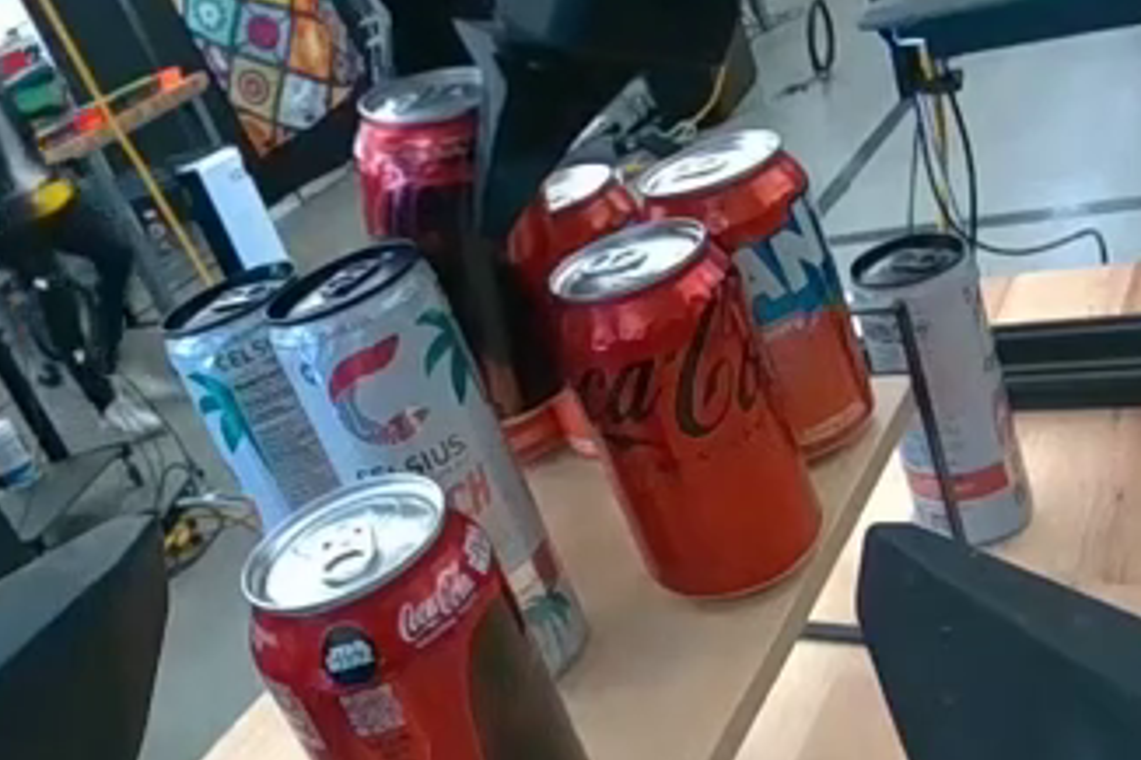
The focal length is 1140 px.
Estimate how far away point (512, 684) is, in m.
0.27
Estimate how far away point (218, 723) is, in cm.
224.9
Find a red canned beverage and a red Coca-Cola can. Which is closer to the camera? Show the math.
Red canned beverage: pixel (414, 691), depth: about 25.7 cm
Red Coca-Cola can: pixel (663, 348), depth: about 35.2 cm
Depths: 25.7 < 35.2
Closer to the camera: red canned beverage
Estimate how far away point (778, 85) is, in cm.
439.2
